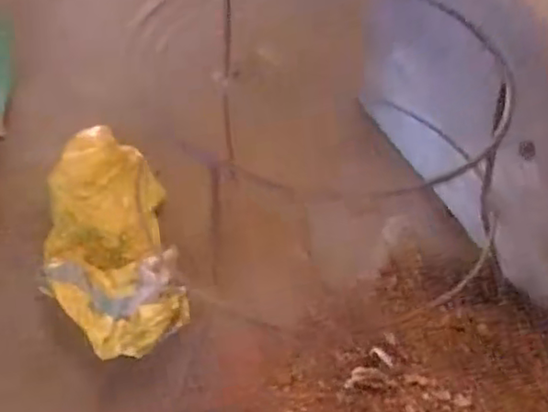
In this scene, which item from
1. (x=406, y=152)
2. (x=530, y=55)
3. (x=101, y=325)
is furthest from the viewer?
(x=406, y=152)

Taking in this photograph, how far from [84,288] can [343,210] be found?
2.156ft

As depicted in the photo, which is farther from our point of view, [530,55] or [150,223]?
[150,223]

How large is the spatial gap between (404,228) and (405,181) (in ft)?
0.355

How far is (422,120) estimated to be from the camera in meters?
1.433

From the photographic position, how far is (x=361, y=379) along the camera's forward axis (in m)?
1.212

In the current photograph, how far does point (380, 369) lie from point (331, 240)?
1.371ft

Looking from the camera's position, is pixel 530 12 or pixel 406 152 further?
pixel 406 152

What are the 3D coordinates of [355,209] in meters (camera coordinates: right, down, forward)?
(0.195, 0.008, 1.529)

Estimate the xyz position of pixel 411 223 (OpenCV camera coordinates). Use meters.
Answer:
(0.315, 0.041, 1.463)

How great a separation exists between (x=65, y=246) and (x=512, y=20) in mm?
978

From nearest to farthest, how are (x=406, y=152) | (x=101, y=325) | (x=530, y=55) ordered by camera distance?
(x=101, y=325)
(x=530, y=55)
(x=406, y=152)

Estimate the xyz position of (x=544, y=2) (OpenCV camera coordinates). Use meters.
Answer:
(0.488, -0.367, 1.153)

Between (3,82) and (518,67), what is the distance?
116.0 cm

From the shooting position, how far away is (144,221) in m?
1.317

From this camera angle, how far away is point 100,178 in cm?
130.2

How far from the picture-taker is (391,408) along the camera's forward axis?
1171 mm

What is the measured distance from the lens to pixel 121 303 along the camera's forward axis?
1124 mm

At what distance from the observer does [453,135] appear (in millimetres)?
1395

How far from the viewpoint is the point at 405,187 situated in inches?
57.71

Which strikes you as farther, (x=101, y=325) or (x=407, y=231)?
(x=407, y=231)

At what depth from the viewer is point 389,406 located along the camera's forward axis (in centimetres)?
117.6

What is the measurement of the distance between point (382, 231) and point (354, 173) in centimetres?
16.2
